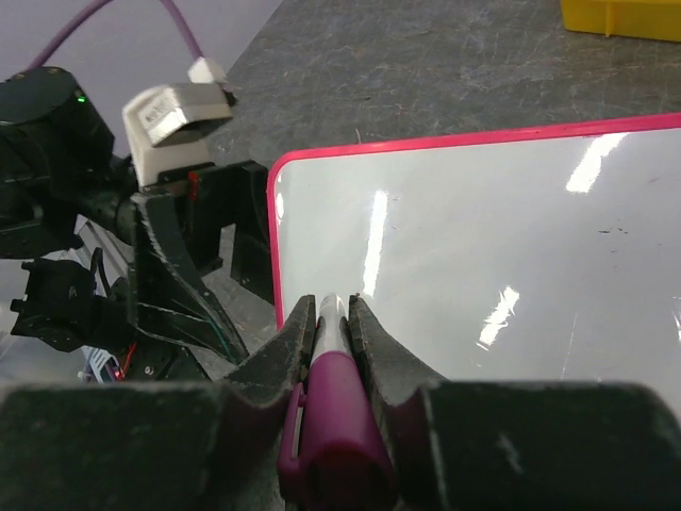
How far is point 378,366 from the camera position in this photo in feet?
0.282

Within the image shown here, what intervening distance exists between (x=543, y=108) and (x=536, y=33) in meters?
0.100

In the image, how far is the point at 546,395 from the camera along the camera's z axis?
3.4 centimetres

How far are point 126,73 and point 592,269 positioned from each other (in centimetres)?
75.3

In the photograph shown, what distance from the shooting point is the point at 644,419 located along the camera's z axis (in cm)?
3.3

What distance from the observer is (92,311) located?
47.1 centimetres

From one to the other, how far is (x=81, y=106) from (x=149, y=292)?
124 millimetres

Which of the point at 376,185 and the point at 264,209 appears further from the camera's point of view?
the point at 264,209

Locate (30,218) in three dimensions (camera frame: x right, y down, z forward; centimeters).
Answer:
(-22.2, -2.7, 29.7)

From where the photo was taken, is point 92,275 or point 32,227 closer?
point 32,227

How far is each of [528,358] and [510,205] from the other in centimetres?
7.4

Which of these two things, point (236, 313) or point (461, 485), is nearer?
point (461, 485)

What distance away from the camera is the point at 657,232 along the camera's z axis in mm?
160

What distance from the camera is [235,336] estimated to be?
0.268m

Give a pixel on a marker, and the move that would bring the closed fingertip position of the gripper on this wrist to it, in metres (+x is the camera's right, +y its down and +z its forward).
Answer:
[335,404], offset (0.002, 0.007, -0.077)

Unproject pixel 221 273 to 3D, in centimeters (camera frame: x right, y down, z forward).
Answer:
(-14.6, 2.1, 52.0)

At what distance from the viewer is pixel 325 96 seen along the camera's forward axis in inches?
21.99

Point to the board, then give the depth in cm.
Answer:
(479, 245), 20.6 cm

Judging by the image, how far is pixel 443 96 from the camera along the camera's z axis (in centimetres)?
45.7
